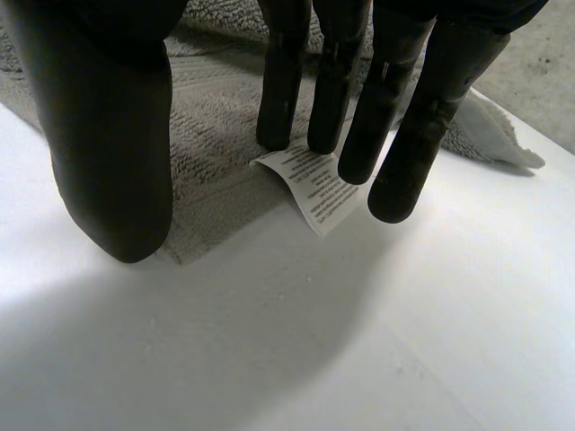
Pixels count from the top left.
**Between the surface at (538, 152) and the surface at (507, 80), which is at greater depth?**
surface at (507, 80)

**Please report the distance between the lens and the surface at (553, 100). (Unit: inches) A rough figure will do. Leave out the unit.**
20

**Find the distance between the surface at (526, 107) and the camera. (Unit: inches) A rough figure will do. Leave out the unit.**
21

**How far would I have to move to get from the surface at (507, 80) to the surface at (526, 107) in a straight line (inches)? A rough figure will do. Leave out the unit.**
2

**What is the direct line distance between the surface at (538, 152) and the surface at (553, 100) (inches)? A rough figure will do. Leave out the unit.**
4

